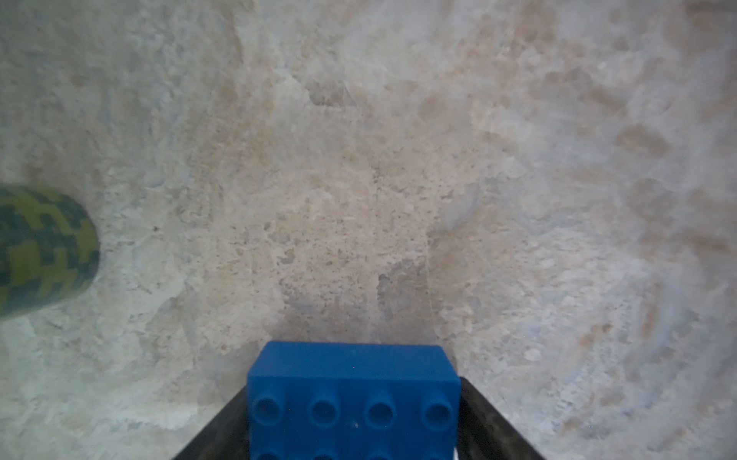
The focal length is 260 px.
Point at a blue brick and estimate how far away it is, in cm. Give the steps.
Position in the image: (341, 401)
Edges: (248, 400), (459, 400)
Apparent size = 459 - 248 = 211 px
Real size: about 6.0 cm
Distance = focal length * real size / apparent size = 260 * 6.0 / 211 = 7.4 cm
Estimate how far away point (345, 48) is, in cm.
7.8
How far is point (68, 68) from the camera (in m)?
0.082
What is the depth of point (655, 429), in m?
0.092
